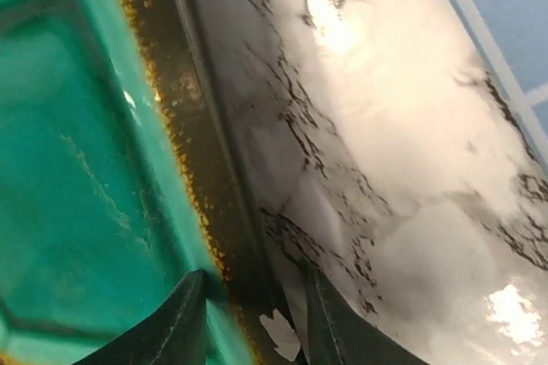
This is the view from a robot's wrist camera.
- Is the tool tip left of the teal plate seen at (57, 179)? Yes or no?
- no
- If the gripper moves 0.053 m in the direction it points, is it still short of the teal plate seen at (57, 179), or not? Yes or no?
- no
